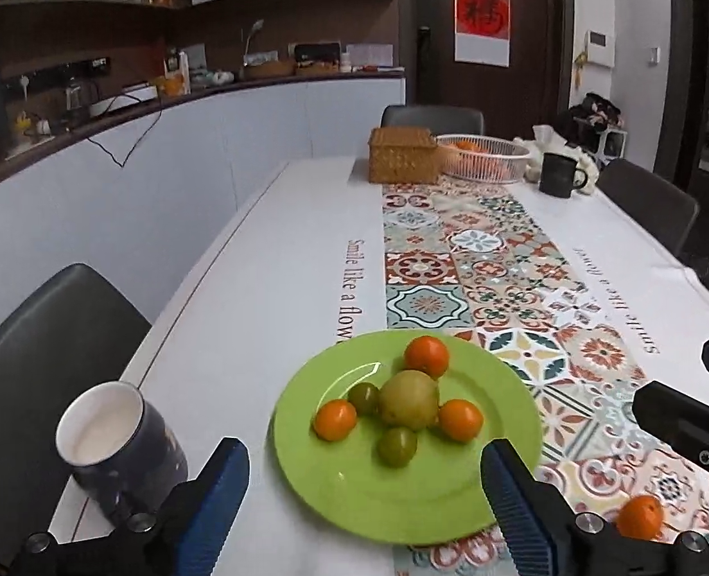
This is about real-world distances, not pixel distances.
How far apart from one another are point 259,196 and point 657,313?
0.802 metres

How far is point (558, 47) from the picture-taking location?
1.778 metres

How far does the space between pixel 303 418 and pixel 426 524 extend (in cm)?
13.3

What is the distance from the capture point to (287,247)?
622 millimetres

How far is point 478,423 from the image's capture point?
28.5 centimetres

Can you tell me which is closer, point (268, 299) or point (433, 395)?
point (433, 395)

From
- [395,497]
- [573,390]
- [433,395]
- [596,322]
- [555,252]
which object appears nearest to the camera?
[395,497]

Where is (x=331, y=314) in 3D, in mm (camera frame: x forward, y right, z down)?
(460, -27, 31)

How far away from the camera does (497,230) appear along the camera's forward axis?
2.159 ft

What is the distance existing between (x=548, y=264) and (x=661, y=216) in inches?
16.91

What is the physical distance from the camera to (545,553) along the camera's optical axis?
0.063 m

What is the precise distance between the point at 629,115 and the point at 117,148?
234.7 cm

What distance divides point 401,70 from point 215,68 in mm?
1023

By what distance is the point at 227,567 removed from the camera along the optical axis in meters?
0.212

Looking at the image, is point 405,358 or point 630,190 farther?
point 630,190

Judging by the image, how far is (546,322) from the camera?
43.4 centimetres

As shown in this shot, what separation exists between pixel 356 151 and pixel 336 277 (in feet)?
4.979

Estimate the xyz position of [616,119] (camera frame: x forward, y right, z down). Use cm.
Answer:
(168.3, 140.5, -98.4)

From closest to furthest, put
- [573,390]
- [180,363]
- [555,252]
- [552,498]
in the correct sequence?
[552,498], [573,390], [180,363], [555,252]

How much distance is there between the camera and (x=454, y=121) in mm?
1276

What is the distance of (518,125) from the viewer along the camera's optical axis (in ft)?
7.133

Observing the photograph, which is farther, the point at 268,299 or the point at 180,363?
the point at 268,299

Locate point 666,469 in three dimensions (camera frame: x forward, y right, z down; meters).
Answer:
(0.243, 0.282, 0.151)
